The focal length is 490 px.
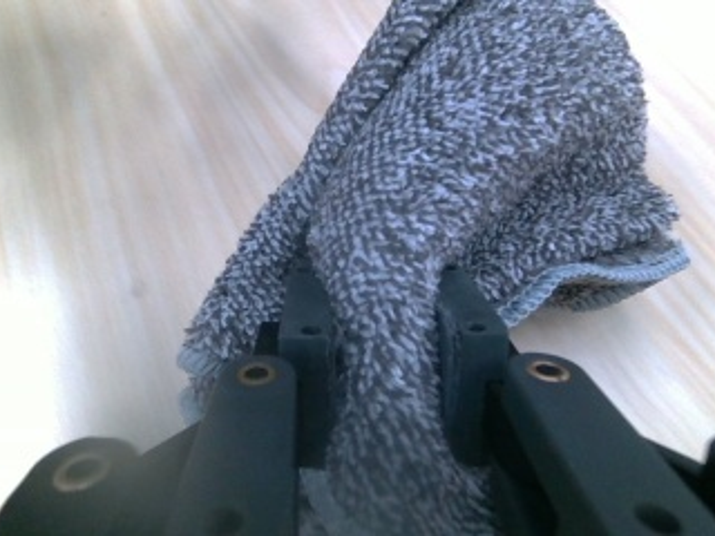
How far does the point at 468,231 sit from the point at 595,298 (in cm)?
5.1

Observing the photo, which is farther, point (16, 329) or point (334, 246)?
point (16, 329)

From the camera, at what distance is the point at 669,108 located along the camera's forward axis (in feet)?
0.57

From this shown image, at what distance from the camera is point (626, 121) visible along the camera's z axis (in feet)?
0.32

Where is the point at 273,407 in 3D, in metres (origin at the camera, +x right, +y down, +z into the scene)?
(-0.011, 0.018, 0.062)

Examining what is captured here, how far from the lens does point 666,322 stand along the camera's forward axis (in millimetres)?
144

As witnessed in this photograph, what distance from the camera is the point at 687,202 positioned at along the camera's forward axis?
0.16 metres

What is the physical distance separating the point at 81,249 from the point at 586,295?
0.537 ft

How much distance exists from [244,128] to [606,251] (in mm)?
136

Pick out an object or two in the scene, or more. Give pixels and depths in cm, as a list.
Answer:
- grey towel [483, 188]: 8.5 cm

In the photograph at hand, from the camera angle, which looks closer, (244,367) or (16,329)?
(244,367)

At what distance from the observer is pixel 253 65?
198 millimetres

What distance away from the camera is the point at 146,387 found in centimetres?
14.8

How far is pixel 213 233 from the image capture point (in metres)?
0.17

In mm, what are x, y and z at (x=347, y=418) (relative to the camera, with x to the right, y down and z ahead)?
(-2, 23, 74)

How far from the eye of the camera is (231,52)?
202mm

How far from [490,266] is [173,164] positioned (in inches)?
5.25
